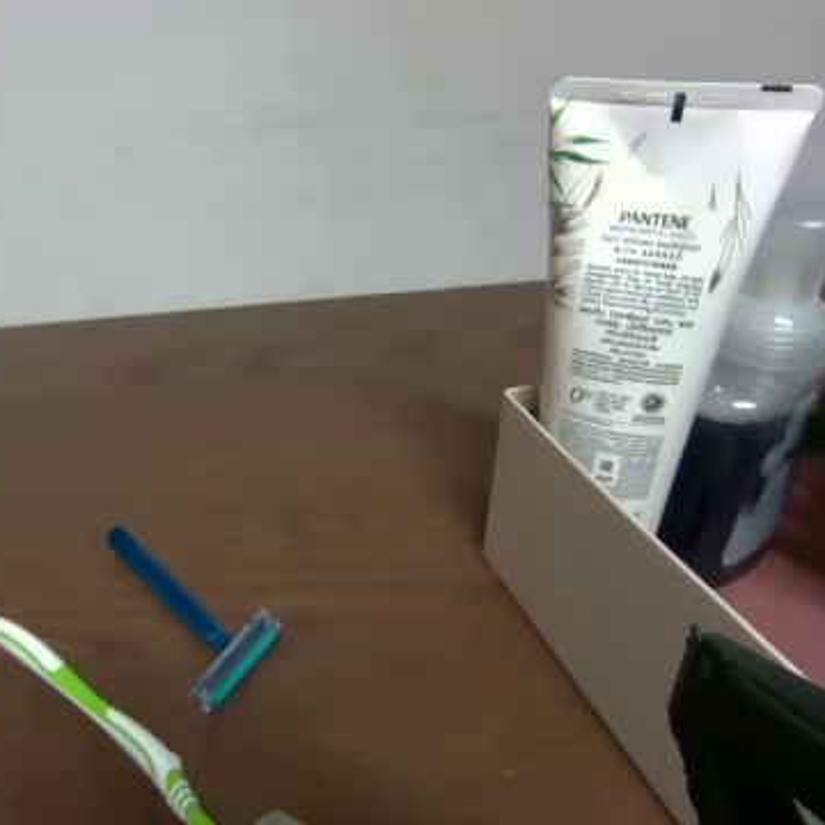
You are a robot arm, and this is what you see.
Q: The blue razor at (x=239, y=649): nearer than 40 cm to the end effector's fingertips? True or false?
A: True
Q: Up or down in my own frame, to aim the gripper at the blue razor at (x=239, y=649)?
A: Down
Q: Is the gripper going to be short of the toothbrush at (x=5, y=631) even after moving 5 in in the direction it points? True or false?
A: True
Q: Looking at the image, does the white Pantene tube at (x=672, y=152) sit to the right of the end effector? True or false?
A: True
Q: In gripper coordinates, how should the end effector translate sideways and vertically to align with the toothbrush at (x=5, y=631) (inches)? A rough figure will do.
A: Left by 5 in; down by 6 in
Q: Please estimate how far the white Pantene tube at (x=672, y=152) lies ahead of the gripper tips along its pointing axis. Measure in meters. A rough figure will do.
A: ~0.17 m
